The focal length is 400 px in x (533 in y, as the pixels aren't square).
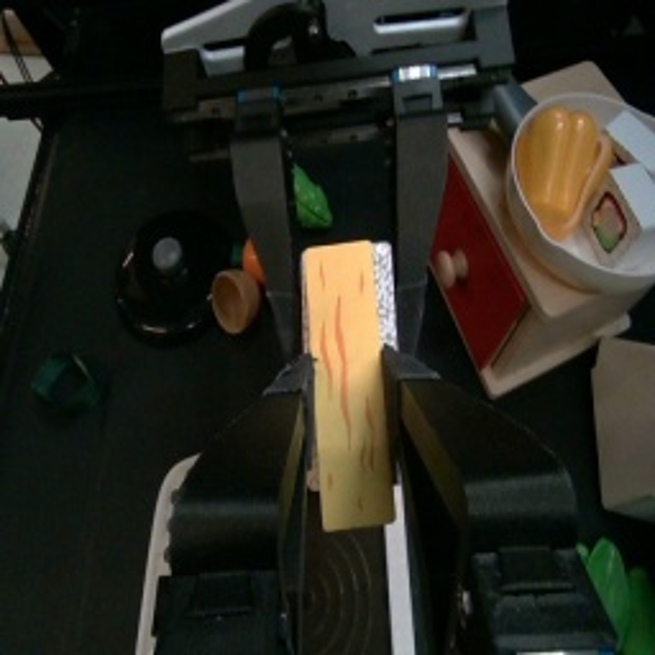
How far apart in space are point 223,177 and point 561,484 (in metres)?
0.450

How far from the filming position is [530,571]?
71mm

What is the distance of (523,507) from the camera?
0.072m

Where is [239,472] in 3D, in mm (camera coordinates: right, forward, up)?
(-18, 80, -22)

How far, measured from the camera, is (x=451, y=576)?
102 mm

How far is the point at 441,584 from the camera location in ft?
0.334

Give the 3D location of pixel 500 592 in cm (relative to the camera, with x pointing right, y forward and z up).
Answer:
(3.0, 6.9, -3.5)

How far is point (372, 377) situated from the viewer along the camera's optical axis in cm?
13.4

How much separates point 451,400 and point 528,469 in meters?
0.028

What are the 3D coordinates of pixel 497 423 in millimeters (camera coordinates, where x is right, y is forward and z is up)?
(38, 91, -17)

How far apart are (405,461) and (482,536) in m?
0.047

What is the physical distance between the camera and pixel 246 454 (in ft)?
0.281

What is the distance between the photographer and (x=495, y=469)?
77 mm

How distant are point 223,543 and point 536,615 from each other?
0.054 meters

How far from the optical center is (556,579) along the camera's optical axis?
7.0 centimetres

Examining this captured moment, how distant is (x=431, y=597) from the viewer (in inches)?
4.02
